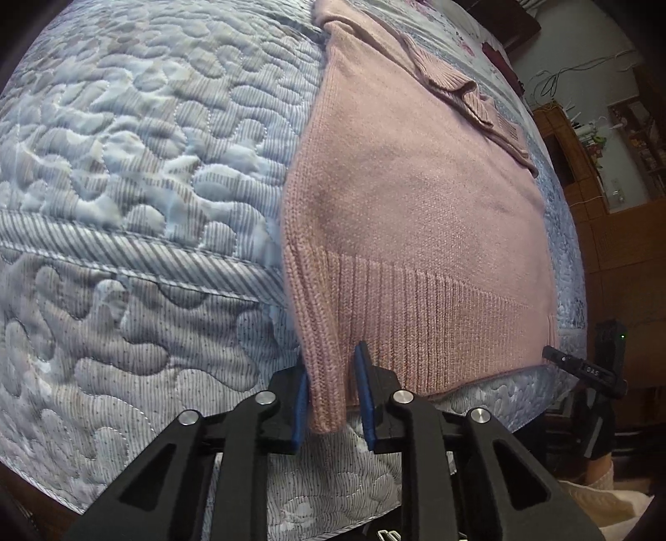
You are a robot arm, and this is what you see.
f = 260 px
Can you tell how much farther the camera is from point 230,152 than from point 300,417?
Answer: 3.0 cm.
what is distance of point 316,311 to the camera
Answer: 10.1 cm.
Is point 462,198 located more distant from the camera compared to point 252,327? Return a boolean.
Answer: True
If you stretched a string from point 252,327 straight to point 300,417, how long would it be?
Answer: 4.5 cm.
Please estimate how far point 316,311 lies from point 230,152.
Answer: 8.8 cm.
